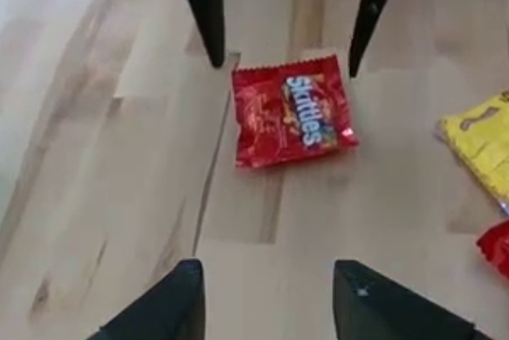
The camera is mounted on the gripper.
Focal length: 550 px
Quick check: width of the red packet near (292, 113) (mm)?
I'd put it at 65 millimeters.
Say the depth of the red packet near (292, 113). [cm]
About 33.2 centimeters.
